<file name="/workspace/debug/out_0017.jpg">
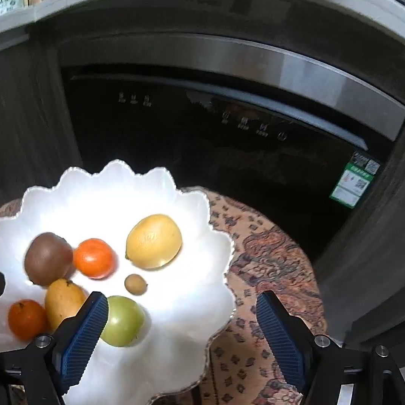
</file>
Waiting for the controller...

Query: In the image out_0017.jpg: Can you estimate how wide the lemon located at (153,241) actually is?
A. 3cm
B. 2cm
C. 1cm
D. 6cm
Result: D
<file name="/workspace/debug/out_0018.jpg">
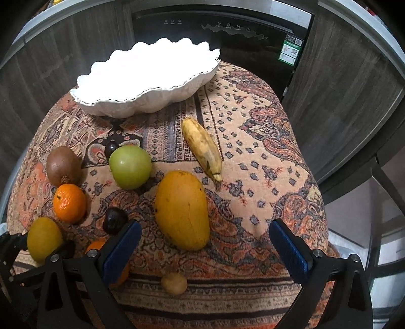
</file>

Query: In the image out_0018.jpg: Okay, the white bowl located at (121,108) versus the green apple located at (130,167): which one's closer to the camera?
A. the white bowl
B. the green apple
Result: B
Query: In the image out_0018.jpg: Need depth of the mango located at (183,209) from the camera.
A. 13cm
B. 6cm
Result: A
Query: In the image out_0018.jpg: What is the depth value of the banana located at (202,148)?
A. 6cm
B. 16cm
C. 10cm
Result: B
